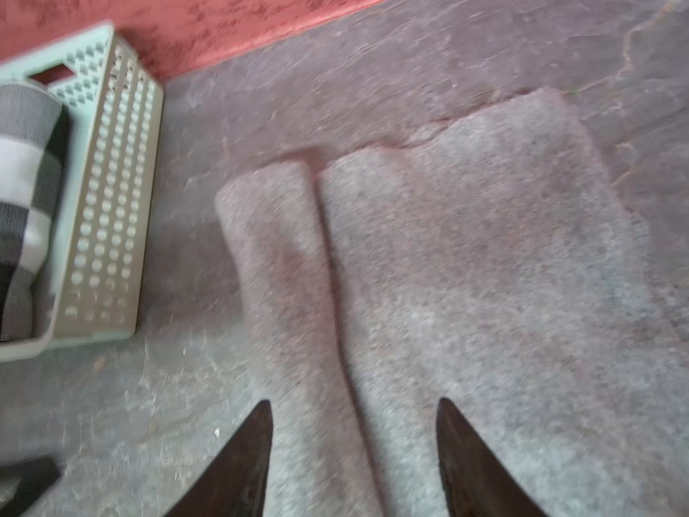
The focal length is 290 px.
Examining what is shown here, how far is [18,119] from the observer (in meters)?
0.363

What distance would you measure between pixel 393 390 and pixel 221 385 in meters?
0.163

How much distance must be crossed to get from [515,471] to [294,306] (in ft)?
0.617

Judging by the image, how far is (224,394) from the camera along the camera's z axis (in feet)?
0.902

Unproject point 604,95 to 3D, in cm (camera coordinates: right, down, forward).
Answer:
(23.6, -13.7, 25.6)

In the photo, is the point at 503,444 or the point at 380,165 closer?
the point at 503,444

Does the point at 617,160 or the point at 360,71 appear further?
the point at 360,71

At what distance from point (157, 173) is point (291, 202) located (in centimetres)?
23.0

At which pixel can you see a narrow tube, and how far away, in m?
(281, 269), 0.229 m

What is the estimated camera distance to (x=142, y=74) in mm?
367

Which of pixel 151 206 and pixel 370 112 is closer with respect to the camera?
pixel 370 112

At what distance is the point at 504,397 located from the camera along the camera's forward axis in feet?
0.701

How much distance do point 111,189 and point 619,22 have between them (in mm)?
527

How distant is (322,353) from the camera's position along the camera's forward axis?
21.0 cm

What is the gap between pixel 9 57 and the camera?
0.390 m

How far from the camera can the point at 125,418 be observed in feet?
0.966

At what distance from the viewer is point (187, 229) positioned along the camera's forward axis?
335 millimetres

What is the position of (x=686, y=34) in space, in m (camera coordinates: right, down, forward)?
(0.306, -0.187, 0.250)
